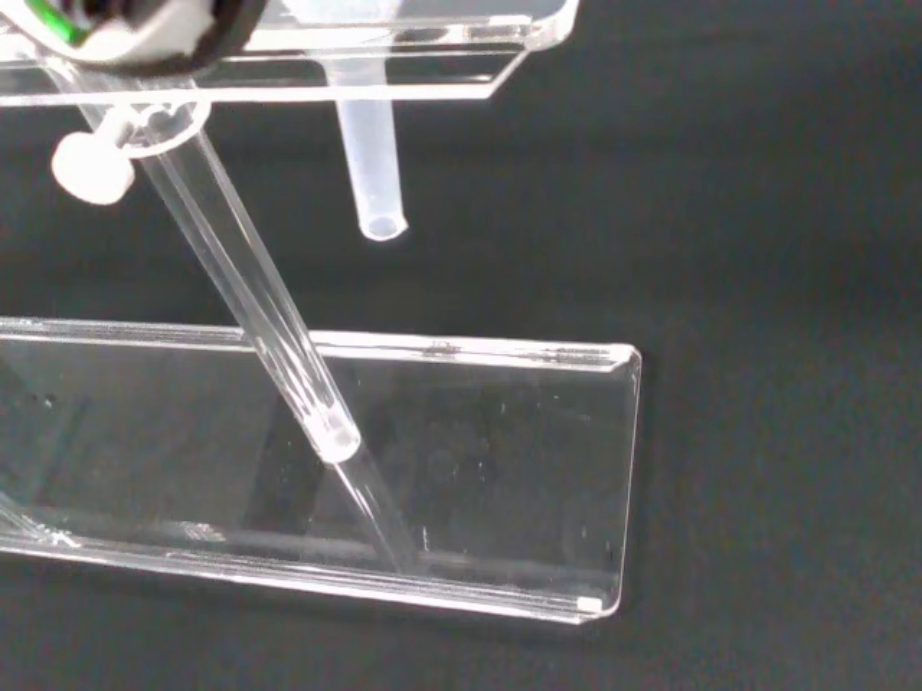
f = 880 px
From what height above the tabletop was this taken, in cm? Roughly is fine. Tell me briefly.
The lens's height over the tabletop is 25 centimetres.
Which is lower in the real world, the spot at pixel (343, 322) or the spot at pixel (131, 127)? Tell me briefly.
The one that's lower is the spot at pixel (343, 322).
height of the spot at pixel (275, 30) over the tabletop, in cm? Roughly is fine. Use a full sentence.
Measured up from the tabletop, the spot at pixel (275, 30) is at 19 centimetres.
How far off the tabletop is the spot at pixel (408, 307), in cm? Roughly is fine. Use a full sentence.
Measured up from the tabletop, the spot at pixel (408, 307) is at 0 centimetres.
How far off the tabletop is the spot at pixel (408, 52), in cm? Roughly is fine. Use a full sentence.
Measured up from the tabletop, the spot at pixel (408, 52) is at 18 centimetres.
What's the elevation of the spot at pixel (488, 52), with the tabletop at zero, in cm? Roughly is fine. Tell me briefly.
The spot at pixel (488, 52) is 18 centimetres above the tabletop.
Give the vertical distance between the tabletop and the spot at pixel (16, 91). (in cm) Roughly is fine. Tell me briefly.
The spot at pixel (16, 91) is 18 centimetres above the tabletop.
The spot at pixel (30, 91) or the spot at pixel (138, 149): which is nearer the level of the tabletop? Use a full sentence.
Of the spot at pixel (30, 91) and the spot at pixel (138, 149), the spot at pixel (138, 149) is lower.
